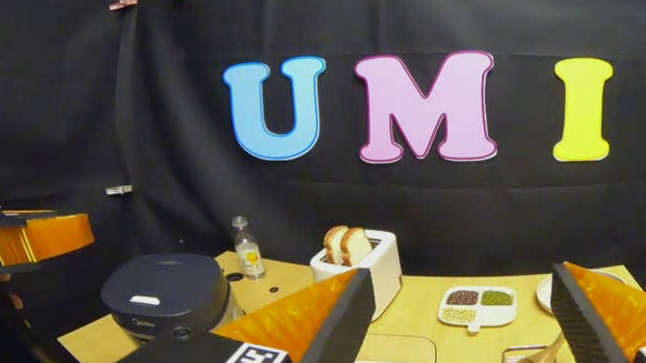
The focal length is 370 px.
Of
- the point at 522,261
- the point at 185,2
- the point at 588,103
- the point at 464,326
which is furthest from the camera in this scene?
the point at 185,2

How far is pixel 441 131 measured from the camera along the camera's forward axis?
2.853 feet

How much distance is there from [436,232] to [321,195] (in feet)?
1.092

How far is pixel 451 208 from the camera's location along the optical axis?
2.962 ft

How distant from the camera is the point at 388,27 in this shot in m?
0.841

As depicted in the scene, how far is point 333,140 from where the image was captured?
37.76 inches

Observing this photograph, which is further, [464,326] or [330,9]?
[330,9]

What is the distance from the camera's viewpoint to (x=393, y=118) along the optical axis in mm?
892

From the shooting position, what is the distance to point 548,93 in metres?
0.759

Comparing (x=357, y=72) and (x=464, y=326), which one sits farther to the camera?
(x=357, y=72)

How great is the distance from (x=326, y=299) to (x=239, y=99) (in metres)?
0.977

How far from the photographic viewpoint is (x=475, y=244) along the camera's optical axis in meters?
0.906

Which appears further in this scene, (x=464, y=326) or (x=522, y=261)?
(x=522, y=261)

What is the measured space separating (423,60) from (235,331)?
88.0cm

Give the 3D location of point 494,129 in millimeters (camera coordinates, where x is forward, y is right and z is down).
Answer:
(822, 433, -146)

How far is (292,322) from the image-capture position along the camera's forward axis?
0.112 m

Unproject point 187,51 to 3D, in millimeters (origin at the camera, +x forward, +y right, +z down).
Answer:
(1026, -472, -422)

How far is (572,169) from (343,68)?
27.64 inches

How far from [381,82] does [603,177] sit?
2.270 ft

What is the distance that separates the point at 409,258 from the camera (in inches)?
38.38

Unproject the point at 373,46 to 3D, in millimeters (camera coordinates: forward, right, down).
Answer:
(868, 117, -399)

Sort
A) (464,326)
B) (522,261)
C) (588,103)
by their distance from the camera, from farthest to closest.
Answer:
1. (522,261)
2. (588,103)
3. (464,326)

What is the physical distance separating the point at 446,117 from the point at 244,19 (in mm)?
678
